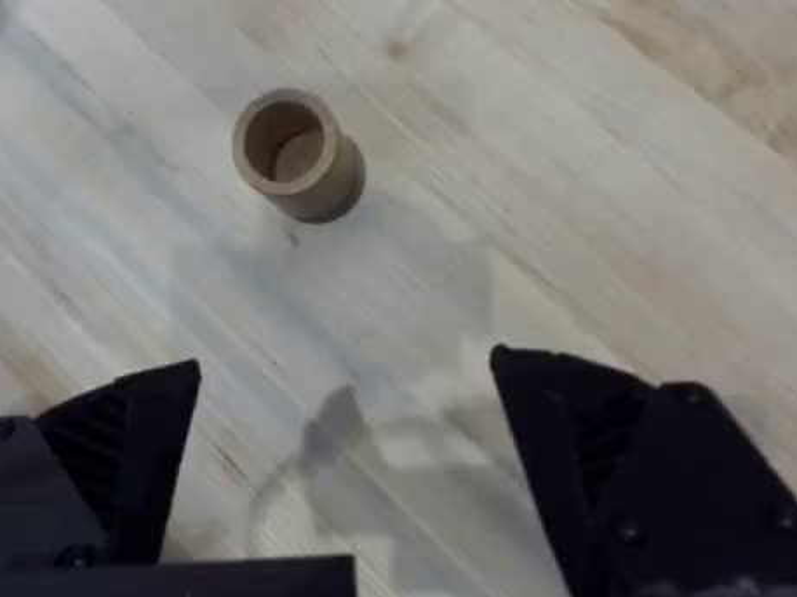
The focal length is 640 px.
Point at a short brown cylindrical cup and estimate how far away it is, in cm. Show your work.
Pixel: (281, 131)
Edges: (255, 102), (339, 215)
Size in pixels = √((339 - 255)² + (215 - 102)²) = 141 px
Actual size ≈ 7.9 cm
Distance = focal length · actual size / size in pixels = 640 · 7.9 / 141 = 35.9 cm
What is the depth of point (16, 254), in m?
0.422
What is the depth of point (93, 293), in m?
0.409
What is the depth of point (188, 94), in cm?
41.0
